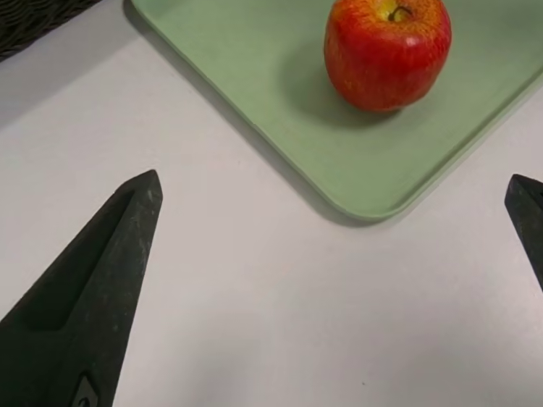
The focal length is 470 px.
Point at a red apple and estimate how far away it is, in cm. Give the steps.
Pixel: (388, 30)
Edge pixels: (324, 44), (450, 44)
Span in pixels = 450 − 324 = 126 px
True span ≈ 7.5 cm
Depth = focal length × true span / span in pixels = 470 × 7.5 / 126 = 28.0 cm
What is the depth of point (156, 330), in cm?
26.6
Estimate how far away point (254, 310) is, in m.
0.272
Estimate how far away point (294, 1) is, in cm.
35.9
